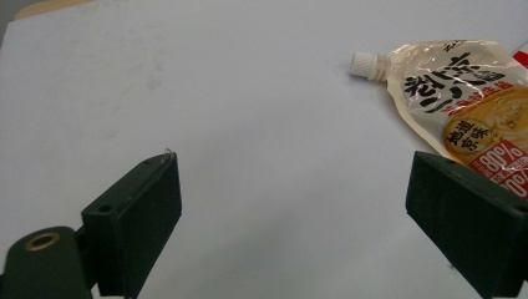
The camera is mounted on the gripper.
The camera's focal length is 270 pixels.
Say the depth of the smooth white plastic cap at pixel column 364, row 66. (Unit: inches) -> 8.0 inches.
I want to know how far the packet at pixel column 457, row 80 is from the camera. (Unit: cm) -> 19.0 centimetres.
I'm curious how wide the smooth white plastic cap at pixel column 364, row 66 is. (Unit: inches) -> 0.8 inches.
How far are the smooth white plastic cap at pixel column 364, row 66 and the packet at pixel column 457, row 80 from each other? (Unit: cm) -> 6.4 centimetres.
